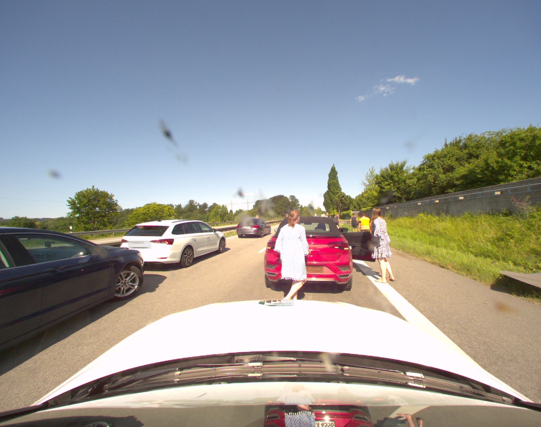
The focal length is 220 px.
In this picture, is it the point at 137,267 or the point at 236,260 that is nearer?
the point at 137,267

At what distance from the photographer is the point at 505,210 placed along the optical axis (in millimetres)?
9973

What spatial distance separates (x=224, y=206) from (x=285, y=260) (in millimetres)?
70798

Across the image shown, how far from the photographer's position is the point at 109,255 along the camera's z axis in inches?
149

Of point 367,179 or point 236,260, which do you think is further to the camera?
point 367,179

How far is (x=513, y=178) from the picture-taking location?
440 inches

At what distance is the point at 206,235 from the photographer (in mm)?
8159

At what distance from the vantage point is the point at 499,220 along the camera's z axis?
9405 millimetres

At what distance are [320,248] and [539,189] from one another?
1026 cm

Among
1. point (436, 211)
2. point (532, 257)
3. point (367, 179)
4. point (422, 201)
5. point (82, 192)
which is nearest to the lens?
point (532, 257)

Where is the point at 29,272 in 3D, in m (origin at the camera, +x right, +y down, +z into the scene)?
(-2.77, 0.68, 2.59)

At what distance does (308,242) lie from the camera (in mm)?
4138

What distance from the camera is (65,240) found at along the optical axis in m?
3.25

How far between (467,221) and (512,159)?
380 centimetres

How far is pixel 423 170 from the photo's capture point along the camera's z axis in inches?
687

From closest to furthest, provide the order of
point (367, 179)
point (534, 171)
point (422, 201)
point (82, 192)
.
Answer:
point (534, 171) → point (422, 201) → point (82, 192) → point (367, 179)

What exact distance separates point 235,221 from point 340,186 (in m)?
29.6

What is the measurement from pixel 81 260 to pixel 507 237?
12229 mm

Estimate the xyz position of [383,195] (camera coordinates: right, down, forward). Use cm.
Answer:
(1416, -224, 2776)

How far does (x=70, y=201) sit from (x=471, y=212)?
4136 centimetres

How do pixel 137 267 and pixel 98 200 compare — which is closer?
pixel 137 267

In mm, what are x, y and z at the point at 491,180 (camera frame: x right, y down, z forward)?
(12604, -1830, 12556)

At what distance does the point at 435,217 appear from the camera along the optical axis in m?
14.4
